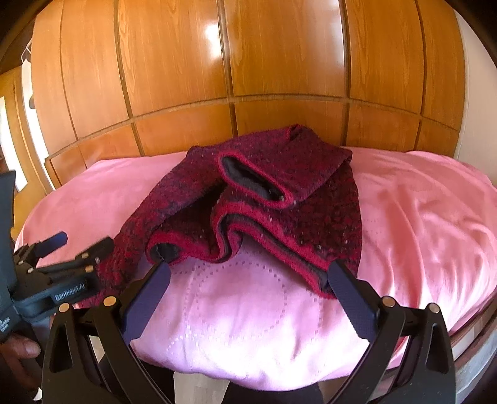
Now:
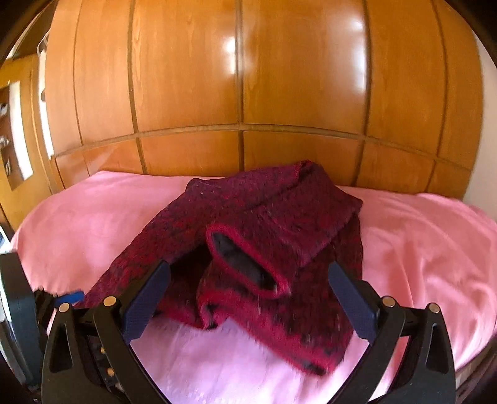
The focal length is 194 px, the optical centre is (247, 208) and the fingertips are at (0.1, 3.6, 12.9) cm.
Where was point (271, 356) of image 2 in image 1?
[288, 282]
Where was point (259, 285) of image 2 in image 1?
[268, 199]
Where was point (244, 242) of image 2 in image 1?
[250, 163]
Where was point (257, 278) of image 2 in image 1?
[265, 193]
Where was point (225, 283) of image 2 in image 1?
[237, 198]
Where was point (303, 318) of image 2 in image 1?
[311, 235]
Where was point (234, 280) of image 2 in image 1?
[245, 195]
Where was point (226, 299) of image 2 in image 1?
[239, 209]
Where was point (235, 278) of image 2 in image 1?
[246, 193]
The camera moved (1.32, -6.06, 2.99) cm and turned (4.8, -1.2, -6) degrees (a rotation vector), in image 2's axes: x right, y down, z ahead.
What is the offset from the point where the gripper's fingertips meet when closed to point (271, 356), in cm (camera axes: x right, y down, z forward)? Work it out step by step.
Same point in image 1: (288, 282)
Lens distortion: too large to triangulate
Depth ≈ 17.5 cm
Right of the camera ≈ 2.8 cm
Down from the camera ≈ 17.4 cm
From the fingertips = (right, down, depth) − fingertips = (2.8, 17.4, 17.5) − (0.1, 3.6, 12.9) = (2.7, 13.8, 4.6) cm
Is that point where the fingertips would close? no
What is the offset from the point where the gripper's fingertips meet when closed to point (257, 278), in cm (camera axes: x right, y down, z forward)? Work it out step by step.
Same point in image 1: (265, 193)
Lens distortion: small
With the camera's turn undone = (265, 193) rotated by (-4.8, 1.2, 6) degrees = (270, 211)
Shift in y = 211 − 278 = -67 px
Pixels from centre = 211 − 208 = 3 px
Depth = (focal length × move down − pixels from centre × move ahead) ÷ shift = (194 × (-6.06) − 3 × 2.99) ÷ (-67) = (-1175.64 − 8.97) ÷ (-67) = -1184.61 ÷ (-67) = 17.7 cm
Right of the camera ≈ 1.0 cm
Down from the camera ≈ 6.8 cm
From the fingertips = (right, down, depth) − fingertips = (1.0, 6.8, 17.7) − (0.1, 3.6, 12.9) = (0.9, 3.2, 4.8) cm
Is that point where the fingertips would close? no
